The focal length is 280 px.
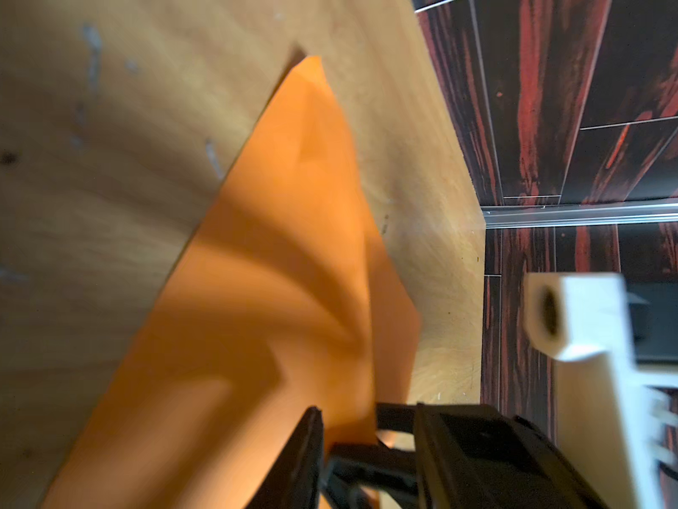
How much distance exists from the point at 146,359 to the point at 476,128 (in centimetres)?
47.8

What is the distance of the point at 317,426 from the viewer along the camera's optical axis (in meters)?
0.09

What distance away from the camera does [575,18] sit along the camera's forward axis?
0.25 m

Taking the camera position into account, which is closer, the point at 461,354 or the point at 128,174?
the point at 128,174

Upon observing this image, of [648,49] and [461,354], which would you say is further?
[461,354]

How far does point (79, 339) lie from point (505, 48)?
39.9 cm

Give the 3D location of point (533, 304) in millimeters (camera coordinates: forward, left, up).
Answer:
(116, -85, -20)

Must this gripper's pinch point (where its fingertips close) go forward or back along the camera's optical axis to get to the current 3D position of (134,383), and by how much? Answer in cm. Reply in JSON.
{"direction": "back", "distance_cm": 2.1}

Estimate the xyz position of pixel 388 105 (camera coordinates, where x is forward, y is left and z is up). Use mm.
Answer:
(195, -35, 96)

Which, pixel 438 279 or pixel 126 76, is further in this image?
pixel 438 279

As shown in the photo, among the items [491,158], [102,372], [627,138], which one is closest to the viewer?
[102,372]

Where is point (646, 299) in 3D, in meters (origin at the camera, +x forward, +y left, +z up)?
(0.087, -0.105, -0.014)

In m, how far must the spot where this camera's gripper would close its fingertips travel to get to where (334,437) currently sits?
0.04

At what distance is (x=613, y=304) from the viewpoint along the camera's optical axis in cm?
8.9

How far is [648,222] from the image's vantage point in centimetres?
52.0

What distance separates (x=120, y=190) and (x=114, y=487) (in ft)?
0.21

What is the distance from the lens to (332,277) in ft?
0.44

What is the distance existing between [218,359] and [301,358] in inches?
1.50

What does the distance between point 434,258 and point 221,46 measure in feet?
0.82

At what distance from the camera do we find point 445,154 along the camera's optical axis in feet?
1.06

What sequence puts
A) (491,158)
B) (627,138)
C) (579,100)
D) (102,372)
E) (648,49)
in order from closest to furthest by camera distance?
(102,372) < (648,49) < (579,100) < (627,138) < (491,158)

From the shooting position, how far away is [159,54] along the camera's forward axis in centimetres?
7.9

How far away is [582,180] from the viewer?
0.49m

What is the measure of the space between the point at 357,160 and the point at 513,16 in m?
0.25

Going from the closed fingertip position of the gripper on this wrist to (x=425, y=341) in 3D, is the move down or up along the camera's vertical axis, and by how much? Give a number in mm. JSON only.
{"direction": "down", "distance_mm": 26}

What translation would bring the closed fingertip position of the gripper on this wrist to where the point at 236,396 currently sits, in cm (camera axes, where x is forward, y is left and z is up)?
(0.1, 4.2, 0.8)

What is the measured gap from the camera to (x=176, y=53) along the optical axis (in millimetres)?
82
